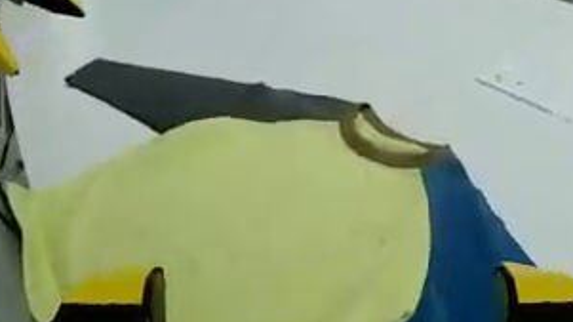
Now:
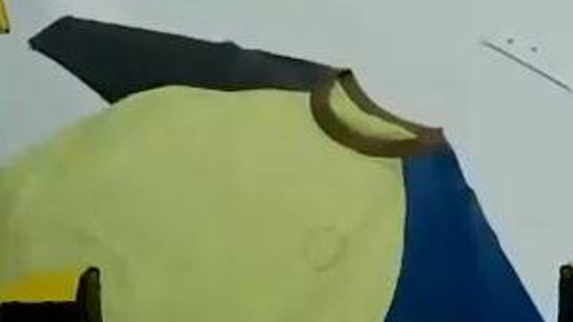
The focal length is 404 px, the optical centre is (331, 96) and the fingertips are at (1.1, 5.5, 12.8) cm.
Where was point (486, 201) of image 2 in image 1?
[490, 197]
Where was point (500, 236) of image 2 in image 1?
[505, 222]
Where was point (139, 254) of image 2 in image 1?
[203, 252]
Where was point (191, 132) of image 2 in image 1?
[237, 154]
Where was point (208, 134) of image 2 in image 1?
[252, 155]
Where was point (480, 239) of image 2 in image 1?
[490, 225]
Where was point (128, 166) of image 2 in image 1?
[181, 183]
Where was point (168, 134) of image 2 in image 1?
[216, 156]
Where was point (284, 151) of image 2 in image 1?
[320, 167]
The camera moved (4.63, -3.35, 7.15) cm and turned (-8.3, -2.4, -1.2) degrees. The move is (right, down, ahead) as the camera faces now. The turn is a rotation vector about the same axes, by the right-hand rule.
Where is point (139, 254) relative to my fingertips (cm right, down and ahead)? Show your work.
Same point in image 1: (203, 252)
Lens distortion: too large to triangulate
Estimated depth ~ 25.7 cm
Right of the camera ~ -14.1 cm
Down from the camera ~ 11.7 cm
Offset = (right, down, depth) - fingertips = (-14.1, 11.7, 25.7) - (1.1, 5.5, 12.8) = (-15.2, 6.2, 12.9) cm
Between the fingers? no
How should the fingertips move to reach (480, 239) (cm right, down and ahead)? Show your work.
Same point in image 1: (490, 225)
Lens distortion: noticeable, but triangulation still works here
Without the rotation = (490, 225) rotated by (8.3, 2.4, 1.2) degrees = (502, 168)
Shift in y = 168 - 239 = -71 px
Pixels from centre = 168 - 96 = 72 px
Depth = (focal length * move down - pixels from centre * move ahead) / shift = (404 * (-3.35) - 72 * 7.15) / (-71) = (-1353.4 - 514.8) / (-71) = -1868.2 / (-71) = 26.3 cm
Right of the camera ~ 10.7 cm
Down from the camera ~ 10.2 cm
Offset = (right, down, depth) - fingertips = (10.7, 10.2, 26.3) - (1.1, 5.5, 12.8) = (9.6, 4.7, 13.5) cm
Between the fingers? no
